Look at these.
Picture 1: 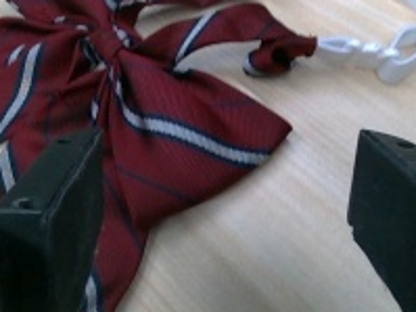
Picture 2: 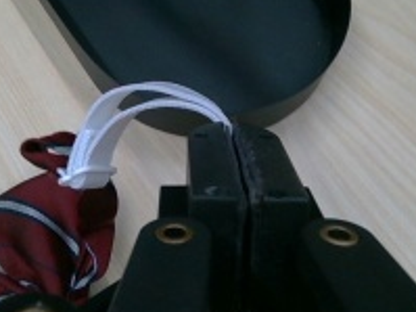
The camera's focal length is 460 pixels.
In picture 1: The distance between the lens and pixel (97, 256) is thirteen centimetres.
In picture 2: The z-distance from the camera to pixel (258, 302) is eight centimetres.
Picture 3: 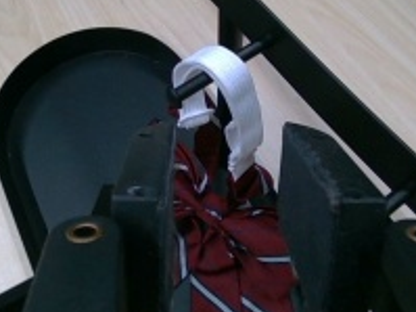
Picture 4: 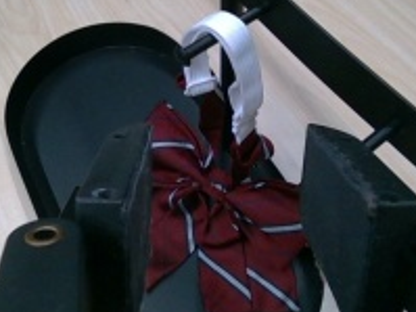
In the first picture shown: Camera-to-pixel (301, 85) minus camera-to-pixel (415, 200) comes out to eight centimetres.
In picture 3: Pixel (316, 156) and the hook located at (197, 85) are seven centimetres apart.
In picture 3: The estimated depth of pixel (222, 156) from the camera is twenty-four centimetres.
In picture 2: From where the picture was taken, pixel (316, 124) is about twenty-five centimetres away.
